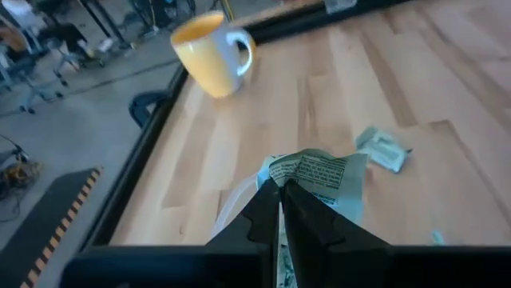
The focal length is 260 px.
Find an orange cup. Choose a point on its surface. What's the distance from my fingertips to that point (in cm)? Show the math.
Where the fingertips would meet: at (281, 192), depth ≈ 11.0 cm
Orange cup: at (211, 52), depth ≈ 34.7 cm
Ahead = object depth - fingertip depth = 34.7 - 11.0 = 23.7 cm
Right of the fingertips ≈ -7.2 cm
Down from the fingertips ≈ -14.6 cm
Straight-line distance = √(ahead² + right² + down²) = √(23.7² + (-7.2)² + (-14.6)²) = 28.8 cm
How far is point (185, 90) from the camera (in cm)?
47.5
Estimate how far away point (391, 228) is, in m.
0.197
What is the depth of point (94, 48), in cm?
386.1
